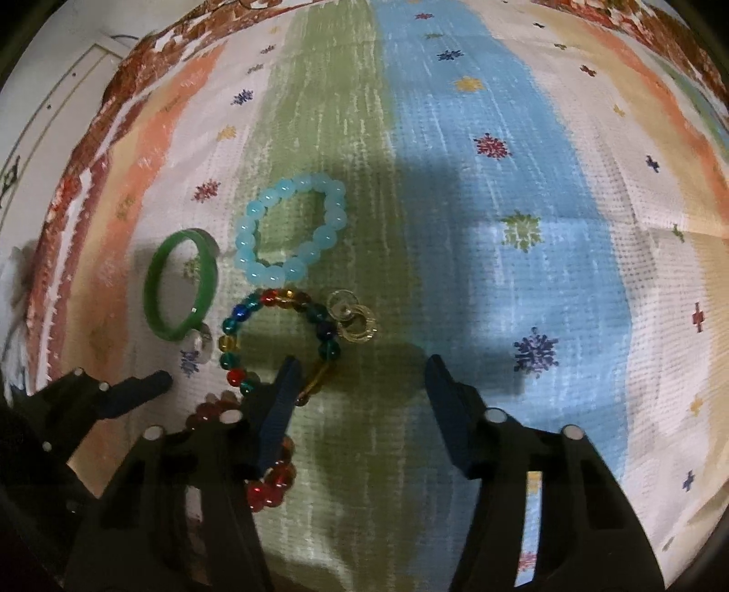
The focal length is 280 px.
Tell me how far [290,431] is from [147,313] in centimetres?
13.2

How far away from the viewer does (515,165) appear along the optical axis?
128 millimetres

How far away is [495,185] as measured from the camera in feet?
0.419

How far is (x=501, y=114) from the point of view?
0.137 meters

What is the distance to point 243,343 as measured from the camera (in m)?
0.136

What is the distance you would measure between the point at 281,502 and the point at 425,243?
15.0 cm

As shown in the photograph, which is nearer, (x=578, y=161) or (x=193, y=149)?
(x=578, y=161)

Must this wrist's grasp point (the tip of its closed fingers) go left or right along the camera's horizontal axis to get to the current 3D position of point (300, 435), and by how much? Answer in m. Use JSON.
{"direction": "left", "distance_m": 0.031}

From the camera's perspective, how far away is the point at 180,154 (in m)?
0.193

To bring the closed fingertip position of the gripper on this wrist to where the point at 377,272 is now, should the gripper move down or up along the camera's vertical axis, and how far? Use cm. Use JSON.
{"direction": "up", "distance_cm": 4.7}

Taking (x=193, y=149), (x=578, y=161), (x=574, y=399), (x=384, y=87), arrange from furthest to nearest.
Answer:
(x=193, y=149) → (x=384, y=87) → (x=578, y=161) → (x=574, y=399)

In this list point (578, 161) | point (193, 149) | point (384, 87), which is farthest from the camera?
point (193, 149)

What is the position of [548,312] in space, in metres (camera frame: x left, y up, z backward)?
(-0.085, -0.008, -0.108)

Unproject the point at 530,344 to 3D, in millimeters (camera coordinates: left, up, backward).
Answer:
(-74, -22, -107)

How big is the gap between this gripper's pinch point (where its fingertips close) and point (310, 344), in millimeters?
29

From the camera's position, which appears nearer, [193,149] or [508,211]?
[508,211]

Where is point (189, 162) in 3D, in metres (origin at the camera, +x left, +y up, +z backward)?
(0.150, 0.113, -0.185)

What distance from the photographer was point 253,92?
0.195 meters

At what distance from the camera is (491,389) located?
107 millimetres

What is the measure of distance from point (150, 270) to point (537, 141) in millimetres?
275

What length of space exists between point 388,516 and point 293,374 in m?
0.082

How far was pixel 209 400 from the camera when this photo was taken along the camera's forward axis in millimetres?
131

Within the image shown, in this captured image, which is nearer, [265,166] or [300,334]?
[300,334]

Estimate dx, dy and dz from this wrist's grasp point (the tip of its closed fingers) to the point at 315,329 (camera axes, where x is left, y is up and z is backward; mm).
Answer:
(24, 20, 0)

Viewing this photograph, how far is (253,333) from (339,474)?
82mm

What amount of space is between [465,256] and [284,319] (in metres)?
0.092

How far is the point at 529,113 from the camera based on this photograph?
13.4cm
